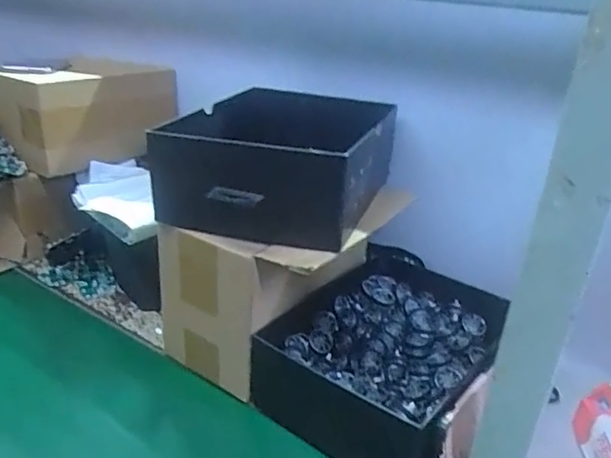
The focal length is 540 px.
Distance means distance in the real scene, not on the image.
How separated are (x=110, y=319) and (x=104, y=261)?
10.8 cm

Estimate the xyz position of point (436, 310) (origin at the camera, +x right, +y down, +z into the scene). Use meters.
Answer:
(0.147, 0.091, 0.606)

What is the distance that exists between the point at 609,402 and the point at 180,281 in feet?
1.38

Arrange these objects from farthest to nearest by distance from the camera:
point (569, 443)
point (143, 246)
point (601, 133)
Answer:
point (143, 246) → point (569, 443) → point (601, 133)

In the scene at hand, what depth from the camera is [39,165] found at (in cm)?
71.9

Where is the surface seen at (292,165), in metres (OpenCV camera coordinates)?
(-0.011, -0.053, 0.454)

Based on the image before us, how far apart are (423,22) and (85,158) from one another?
483 mm

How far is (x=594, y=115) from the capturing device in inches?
11.08

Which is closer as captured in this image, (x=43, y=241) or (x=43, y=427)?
(x=43, y=427)

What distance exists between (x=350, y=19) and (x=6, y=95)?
17.84 inches

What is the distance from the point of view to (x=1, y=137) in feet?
2.27

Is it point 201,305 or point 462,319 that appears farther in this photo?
point 462,319

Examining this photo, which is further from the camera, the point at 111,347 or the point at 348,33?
the point at 348,33

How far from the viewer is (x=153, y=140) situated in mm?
476

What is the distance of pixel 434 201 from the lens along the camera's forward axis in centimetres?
82.1

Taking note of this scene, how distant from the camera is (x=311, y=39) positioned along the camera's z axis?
0.80m

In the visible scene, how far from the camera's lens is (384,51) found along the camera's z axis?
0.77 meters

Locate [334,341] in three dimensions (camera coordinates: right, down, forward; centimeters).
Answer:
(3.1, 11.9, 57.0)

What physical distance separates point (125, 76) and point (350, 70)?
337mm

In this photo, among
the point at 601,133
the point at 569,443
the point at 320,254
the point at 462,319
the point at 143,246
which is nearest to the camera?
the point at 601,133

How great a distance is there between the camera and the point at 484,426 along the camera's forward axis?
39.8cm

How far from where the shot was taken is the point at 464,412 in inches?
17.33

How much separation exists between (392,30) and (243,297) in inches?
17.03
